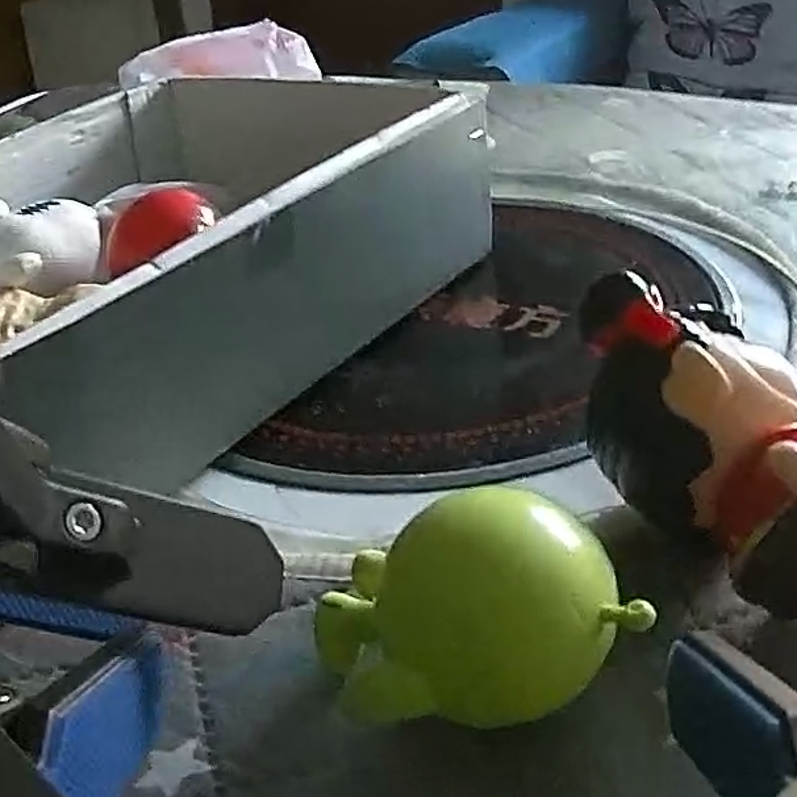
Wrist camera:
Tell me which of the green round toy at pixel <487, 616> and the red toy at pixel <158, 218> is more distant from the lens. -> red toy
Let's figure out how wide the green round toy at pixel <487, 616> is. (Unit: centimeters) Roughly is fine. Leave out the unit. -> 6
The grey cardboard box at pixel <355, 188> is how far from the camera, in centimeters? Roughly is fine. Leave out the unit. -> 32
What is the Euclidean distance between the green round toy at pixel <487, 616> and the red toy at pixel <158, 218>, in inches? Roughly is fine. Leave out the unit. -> 9
